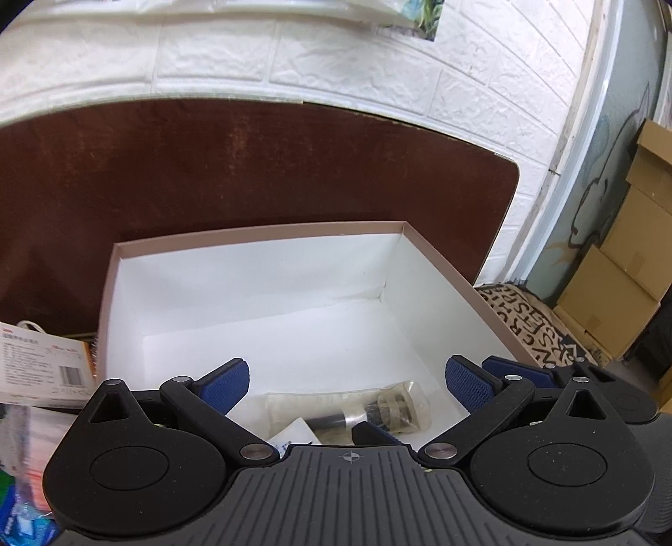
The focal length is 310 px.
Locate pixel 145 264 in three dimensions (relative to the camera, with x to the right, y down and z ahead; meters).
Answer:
(-0.176, -0.018, 0.232)

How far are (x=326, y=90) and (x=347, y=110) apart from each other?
39 millimetres

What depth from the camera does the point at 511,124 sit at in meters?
0.41

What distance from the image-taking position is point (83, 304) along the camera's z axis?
0.751 feet

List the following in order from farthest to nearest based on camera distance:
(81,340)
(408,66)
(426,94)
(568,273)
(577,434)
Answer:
(568,273)
(426,94)
(408,66)
(81,340)
(577,434)

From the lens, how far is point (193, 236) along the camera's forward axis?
0.24m

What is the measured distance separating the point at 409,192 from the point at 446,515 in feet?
1.11

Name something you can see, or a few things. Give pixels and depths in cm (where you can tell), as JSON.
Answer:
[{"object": "white printed carton", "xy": [40, 370]}, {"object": "clear plastic packet", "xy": [357, 410]}, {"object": "open cardboard box", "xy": [261, 235], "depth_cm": 27.8}]

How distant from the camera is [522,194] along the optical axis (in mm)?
548

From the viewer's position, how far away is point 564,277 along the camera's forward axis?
1005mm

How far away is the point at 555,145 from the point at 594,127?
139 mm

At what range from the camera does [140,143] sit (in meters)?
0.18

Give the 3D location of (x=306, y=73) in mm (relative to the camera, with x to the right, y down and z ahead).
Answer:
(-38, -196, 241)

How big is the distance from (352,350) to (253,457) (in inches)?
11.46

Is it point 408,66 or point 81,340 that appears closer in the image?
point 81,340

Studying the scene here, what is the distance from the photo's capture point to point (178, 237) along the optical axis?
236 mm

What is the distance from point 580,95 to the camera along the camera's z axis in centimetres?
42.7

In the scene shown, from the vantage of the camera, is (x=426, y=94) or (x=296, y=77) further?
(x=426, y=94)
